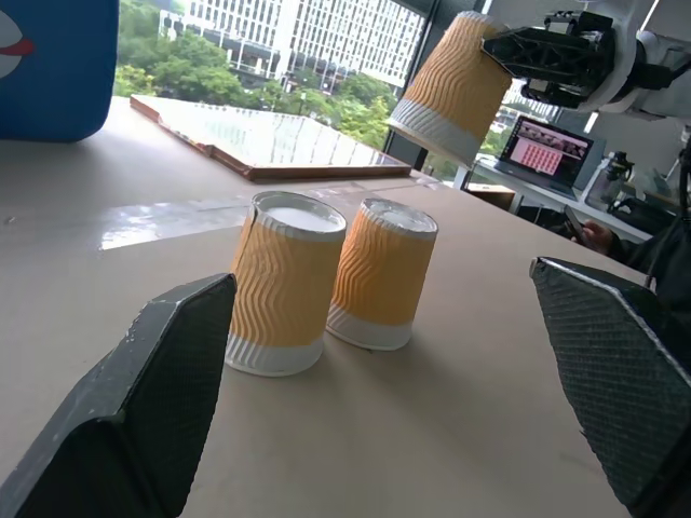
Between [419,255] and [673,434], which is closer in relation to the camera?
[673,434]

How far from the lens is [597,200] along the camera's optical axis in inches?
50.85

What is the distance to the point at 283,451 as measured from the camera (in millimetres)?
190

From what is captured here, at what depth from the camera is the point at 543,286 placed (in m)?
0.09

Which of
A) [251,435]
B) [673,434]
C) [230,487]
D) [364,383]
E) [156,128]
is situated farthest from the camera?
[156,128]

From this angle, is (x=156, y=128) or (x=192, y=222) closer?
(x=192, y=222)

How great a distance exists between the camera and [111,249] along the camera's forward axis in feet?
0.96

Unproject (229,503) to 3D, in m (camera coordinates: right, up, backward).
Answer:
(-0.045, -0.092, -0.161)

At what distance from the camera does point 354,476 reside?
18.9cm

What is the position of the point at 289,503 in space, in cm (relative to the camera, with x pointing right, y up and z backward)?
(-2.3, -9.6, -16.8)

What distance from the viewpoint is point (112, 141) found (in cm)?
49.1

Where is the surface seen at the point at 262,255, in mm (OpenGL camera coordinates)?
(-42, 3, -215)

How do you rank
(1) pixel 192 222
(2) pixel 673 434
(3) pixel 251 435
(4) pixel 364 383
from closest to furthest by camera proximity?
(2) pixel 673 434, (3) pixel 251 435, (4) pixel 364 383, (1) pixel 192 222

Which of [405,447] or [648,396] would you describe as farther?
[405,447]

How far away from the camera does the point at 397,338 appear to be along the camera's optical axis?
0.29m

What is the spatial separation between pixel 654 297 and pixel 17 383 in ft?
0.74

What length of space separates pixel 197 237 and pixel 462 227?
0.38 meters

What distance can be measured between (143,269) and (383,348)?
16.9 centimetres

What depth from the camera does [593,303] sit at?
7.7 centimetres

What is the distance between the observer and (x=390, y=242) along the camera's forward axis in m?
0.26

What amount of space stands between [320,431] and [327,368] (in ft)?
0.16

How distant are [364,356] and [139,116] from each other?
543mm

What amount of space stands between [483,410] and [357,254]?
0.12 m
